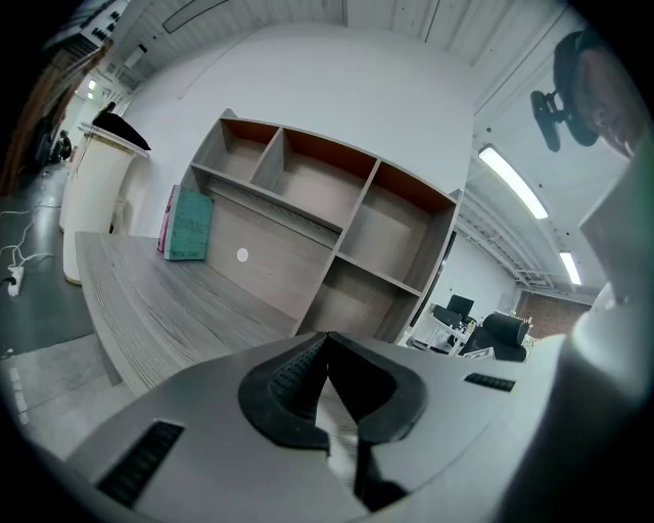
does the spot at pixel <422, 334> sit closer to the lens than the spot at pixel <369, 244> does
(A) Yes
(B) No
(B) No
What depth would a depth sensor at the camera report for the spot at pixel <450, 323>?
(A) 2090 mm
(B) 3687 mm
(A) 2090 mm
what is distance of the spot at pixel <272, 239> to the camera
(A) 508 mm
(B) 251 mm
(A) 508 mm
Taking 260 mm as the threshold, is the spot at pixel <376, 317> beyond it from the camera?
(A) Yes
(B) No
(A) Yes
What's the distance to the spot at pixel <432, 145> from the camera position?
(A) 226 mm
(B) 894 mm
(C) 1777 mm
(D) 449 mm
(D) 449 mm
Estimate how far from the lens the spot at pixel <346, 330> is.
(A) 136 mm
(B) 72 mm
(C) 491 mm
(D) 259 mm
(C) 491 mm
